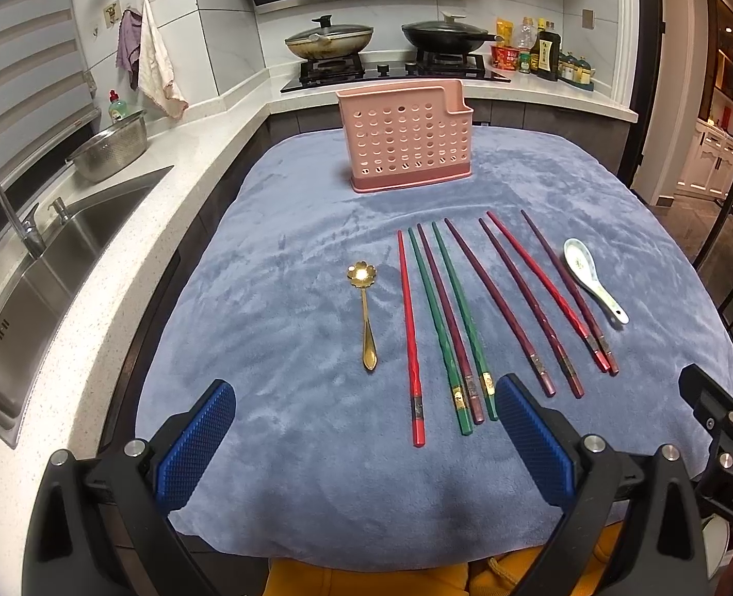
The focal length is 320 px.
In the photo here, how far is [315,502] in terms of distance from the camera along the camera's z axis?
0.190 meters

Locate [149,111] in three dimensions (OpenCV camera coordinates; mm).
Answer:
(-706, -597, 717)

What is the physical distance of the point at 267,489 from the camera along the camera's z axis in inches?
7.76

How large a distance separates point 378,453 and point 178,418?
0.167 meters

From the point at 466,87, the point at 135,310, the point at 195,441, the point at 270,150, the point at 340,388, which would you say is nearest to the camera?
the point at 195,441

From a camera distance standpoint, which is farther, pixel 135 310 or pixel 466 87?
pixel 466 87

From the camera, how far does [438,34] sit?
2.549 ft

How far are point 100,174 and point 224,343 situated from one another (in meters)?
0.729

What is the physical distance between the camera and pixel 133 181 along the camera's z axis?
51.9cm

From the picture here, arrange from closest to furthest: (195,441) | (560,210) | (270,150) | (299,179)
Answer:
(195,441)
(560,210)
(299,179)
(270,150)

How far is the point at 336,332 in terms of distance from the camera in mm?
285

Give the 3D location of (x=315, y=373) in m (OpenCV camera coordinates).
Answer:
(-0.043, 0.064, 0.262)

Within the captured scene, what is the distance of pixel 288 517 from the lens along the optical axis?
0.182 m

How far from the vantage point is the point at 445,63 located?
2.982ft

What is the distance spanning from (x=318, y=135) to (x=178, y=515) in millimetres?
713

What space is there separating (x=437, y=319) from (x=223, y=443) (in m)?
0.215

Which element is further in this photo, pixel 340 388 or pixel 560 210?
pixel 560 210

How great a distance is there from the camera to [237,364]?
10.71 inches

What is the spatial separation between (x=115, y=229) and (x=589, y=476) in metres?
0.586

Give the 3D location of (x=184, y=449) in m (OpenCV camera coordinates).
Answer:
(-0.050, 0.043, 0.071)

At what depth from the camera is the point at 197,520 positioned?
0.175 metres

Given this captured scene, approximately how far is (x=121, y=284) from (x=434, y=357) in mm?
352

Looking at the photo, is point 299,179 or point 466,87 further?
point 466,87
